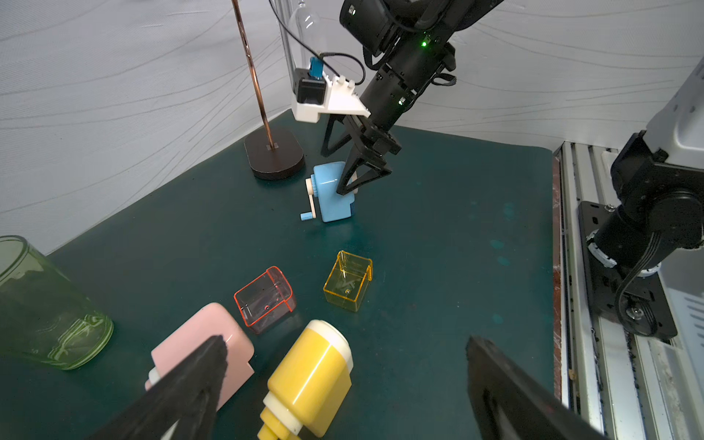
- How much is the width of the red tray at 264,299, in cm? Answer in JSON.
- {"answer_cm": 6.8}
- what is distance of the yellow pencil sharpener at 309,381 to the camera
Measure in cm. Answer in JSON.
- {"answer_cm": 18.6}
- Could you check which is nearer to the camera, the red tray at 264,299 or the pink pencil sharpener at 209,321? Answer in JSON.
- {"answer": "pink pencil sharpener"}
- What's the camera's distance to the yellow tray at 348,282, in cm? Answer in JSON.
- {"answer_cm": 33.0}
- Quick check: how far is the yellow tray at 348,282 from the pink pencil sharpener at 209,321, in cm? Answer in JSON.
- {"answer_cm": 16.5}
